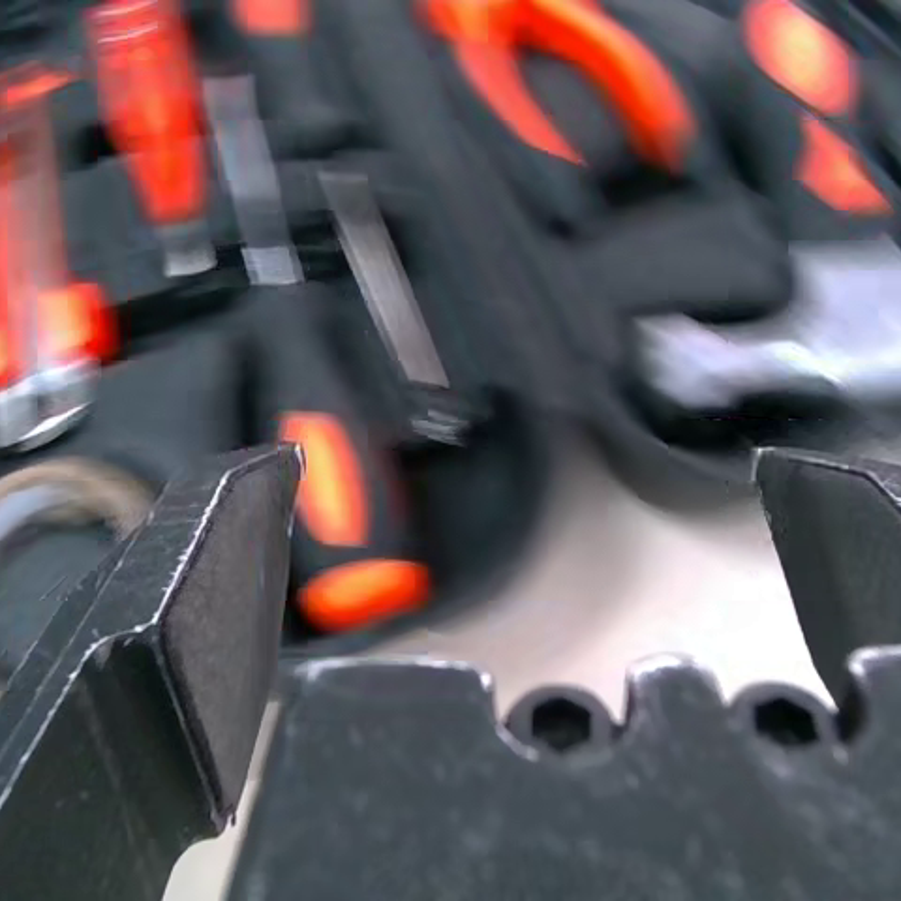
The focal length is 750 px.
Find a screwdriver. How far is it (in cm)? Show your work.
Pixel: (147, 83)
Edges: (115, 143), (202, 128)
Apparent size = √((202 - 115)² + (143 - 128)²) = 88 px
True size ≈ 2.4 cm
Distance = focal length · true size / apparent size = 750 · 2.4 / 88 = 20.5 cm
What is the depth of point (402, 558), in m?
0.139
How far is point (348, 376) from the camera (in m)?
0.160
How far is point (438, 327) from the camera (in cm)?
16.7
